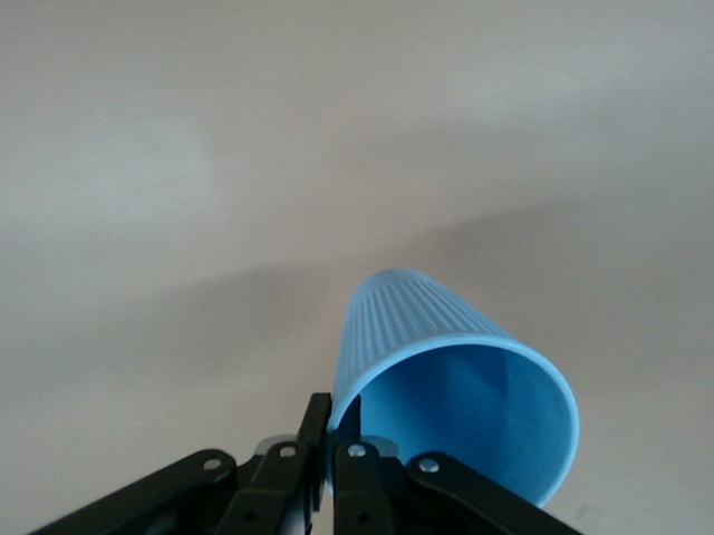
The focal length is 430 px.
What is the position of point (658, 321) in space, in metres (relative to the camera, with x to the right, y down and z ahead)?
(0.282, 0.047, 0.405)

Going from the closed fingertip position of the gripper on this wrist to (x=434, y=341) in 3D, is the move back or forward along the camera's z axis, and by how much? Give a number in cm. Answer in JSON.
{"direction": "back", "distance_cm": 2.5}

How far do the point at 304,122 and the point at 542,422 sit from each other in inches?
10.49

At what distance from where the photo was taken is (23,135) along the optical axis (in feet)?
1.03

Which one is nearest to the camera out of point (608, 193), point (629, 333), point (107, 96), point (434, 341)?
point (434, 341)

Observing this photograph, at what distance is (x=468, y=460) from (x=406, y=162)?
0.769ft

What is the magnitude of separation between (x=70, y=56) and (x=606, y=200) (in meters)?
0.43

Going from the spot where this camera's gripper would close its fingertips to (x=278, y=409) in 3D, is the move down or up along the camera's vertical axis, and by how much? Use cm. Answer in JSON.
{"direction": "down", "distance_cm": 6.1}

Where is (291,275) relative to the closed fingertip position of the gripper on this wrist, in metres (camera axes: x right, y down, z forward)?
(-0.047, -0.059, 0.195)

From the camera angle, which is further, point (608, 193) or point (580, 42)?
point (608, 193)

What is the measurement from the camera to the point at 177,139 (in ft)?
1.07

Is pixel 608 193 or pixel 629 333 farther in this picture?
pixel 629 333

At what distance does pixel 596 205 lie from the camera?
371 mm

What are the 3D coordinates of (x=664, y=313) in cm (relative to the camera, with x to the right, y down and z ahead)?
(28.6, 3.9, 40.3)

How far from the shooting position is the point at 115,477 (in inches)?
15.27

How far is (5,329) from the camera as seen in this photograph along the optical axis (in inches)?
13.62

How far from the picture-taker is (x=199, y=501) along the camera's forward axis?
0.10 m

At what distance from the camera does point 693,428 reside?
1.438 feet

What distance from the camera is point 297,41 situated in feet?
1.04

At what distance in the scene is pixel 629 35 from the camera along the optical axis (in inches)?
13.36

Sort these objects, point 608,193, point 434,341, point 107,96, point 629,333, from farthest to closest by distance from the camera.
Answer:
point 629,333, point 608,193, point 107,96, point 434,341

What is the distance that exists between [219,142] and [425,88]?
6.46 inches

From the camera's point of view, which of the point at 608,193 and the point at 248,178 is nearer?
the point at 248,178

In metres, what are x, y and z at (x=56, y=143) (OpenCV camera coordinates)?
(-0.225, -0.096, 0.317)

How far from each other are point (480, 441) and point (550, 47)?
1.005ft

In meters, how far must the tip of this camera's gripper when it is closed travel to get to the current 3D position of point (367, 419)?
0.05

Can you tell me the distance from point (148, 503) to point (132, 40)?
12.73 inches
